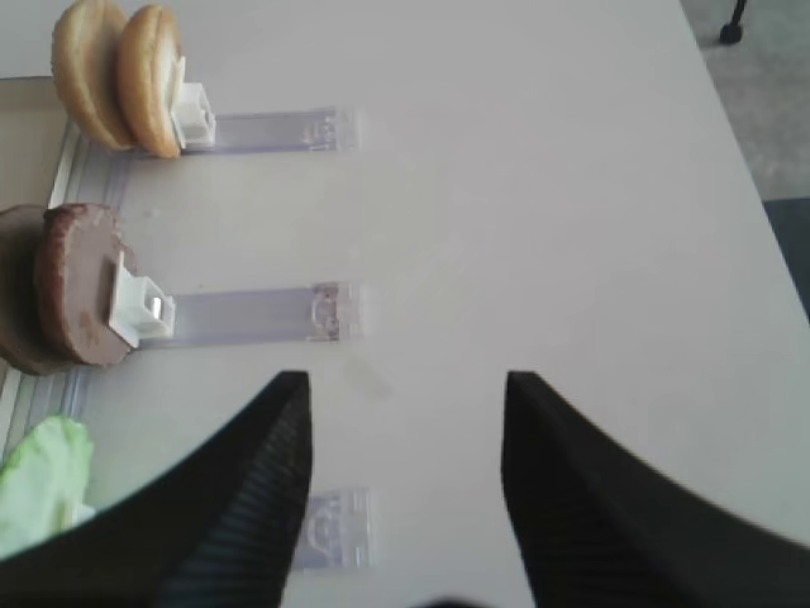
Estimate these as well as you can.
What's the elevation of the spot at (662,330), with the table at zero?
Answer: 0.0 cm.
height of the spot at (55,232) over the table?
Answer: 9.7 cm.
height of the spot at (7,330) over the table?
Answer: 7.3 cm.
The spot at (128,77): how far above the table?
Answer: 8.3 cm.
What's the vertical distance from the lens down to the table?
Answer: 35.2 cm.
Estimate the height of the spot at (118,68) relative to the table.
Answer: 8.2 cm.
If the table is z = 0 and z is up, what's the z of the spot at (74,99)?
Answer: 7.8 cm.
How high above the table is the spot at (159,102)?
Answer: 6.6 cm.
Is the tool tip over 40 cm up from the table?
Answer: No.
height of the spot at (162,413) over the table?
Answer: 0.0 cm.
